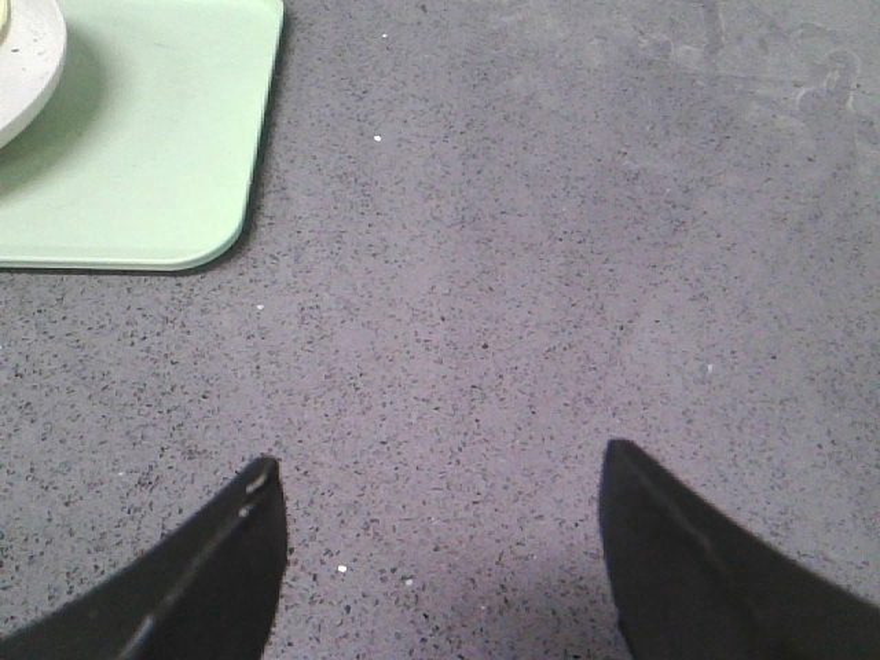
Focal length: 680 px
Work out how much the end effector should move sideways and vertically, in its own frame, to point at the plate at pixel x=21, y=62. left: 25.3 centimetres, then up: 6.9 centimetres
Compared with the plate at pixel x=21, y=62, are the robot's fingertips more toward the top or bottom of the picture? bottom
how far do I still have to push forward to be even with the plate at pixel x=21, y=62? 33.4 centimetres
